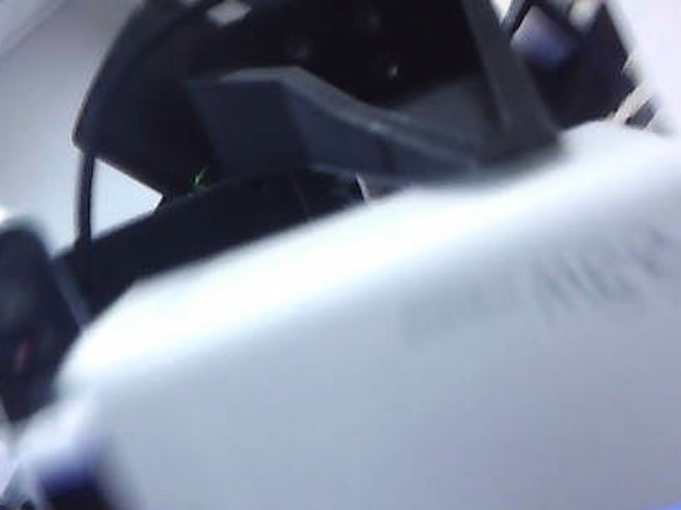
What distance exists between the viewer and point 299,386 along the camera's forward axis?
7.6 centimetres

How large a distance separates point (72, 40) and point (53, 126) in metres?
0.849

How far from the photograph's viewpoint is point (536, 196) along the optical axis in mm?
77

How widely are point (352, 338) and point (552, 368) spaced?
20 millimetres

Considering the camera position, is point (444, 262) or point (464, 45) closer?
point (444, 262)

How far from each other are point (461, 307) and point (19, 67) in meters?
6.186

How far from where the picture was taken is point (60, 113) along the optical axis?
5511mm

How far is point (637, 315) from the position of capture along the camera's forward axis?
77 mm

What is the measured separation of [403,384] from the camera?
2.99 inches

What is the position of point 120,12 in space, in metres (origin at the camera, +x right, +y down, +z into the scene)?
(-1.829, -2.017, 6.090)

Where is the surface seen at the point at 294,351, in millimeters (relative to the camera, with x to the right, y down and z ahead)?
(-5, 10, 75)

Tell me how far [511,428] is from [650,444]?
0.015 meters

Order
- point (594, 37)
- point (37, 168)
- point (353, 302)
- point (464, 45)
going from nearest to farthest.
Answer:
1. point (353, 302)
2. point (464, 45)
3. point (594, 37)
4. point (37, 168)

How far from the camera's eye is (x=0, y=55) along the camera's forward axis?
5545 mm

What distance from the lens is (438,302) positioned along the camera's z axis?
0.075m

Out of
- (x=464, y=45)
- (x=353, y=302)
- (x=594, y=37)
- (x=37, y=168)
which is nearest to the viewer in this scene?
(x=353, y=302)

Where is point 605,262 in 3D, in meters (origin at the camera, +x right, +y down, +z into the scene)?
(0.026, 0.001, 0.076)

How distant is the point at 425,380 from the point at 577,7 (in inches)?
76.91

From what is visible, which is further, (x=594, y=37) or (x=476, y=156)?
(x=594, y=37)

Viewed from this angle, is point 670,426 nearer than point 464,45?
Yes

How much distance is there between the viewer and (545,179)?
0.259ft

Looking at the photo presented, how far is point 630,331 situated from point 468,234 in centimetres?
1.9

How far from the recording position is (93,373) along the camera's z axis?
0.258ft
